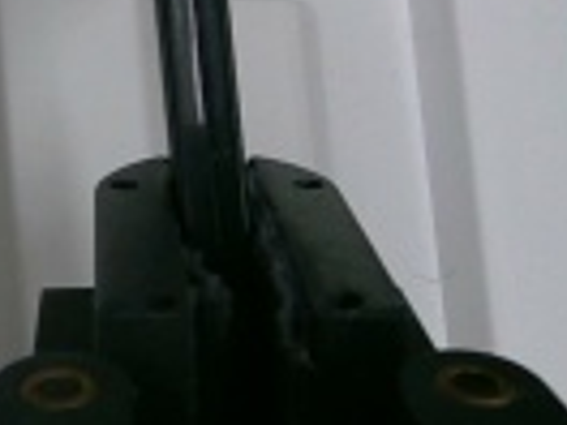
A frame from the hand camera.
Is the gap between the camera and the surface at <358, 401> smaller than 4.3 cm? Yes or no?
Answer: No.
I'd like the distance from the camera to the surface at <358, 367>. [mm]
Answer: 78 mm, roughly.
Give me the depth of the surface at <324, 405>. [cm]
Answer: Around 7.8 cm.
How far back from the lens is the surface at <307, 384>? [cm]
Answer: Somewhere near 7.7 cm.
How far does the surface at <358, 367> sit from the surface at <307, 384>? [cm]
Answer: About 0.4 cm.
